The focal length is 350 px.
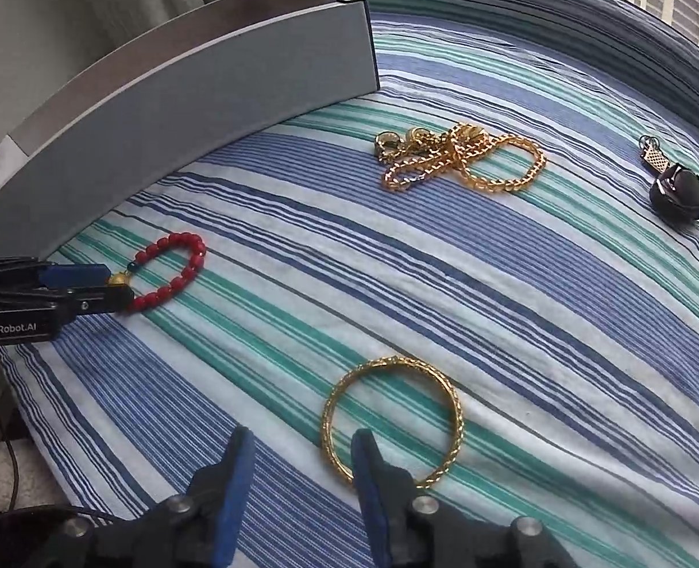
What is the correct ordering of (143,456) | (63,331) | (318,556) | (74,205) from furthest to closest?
(74,205)
(63,331)
(143,456)
(318,556)

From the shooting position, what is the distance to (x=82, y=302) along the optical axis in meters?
0.167

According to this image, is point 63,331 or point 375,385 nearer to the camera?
point 375,385

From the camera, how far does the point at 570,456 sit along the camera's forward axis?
133 millimetres

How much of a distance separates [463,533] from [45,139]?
68.4cm

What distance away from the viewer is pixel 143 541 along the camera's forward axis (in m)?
0.048

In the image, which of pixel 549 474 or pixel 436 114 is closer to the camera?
pixel 549 474

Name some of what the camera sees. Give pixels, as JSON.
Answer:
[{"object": "gold chain", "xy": [467, 162]}, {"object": "dark pendant", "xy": [680, 188]}, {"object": "gold bangle", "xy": [393, 423]}]

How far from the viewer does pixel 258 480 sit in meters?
0.147

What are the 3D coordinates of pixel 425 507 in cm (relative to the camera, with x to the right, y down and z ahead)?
(1.9, 5.0, 6.8)

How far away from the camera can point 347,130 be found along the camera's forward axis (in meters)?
0.281

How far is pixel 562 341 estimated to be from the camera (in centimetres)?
16.7

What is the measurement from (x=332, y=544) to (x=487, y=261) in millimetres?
173

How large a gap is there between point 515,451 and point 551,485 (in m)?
0.027

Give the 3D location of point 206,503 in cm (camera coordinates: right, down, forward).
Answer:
(-3.3, 5.1, 6.6)

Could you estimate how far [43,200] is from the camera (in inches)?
8.83

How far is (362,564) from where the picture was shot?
4.78 inches

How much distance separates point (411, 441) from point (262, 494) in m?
0.076
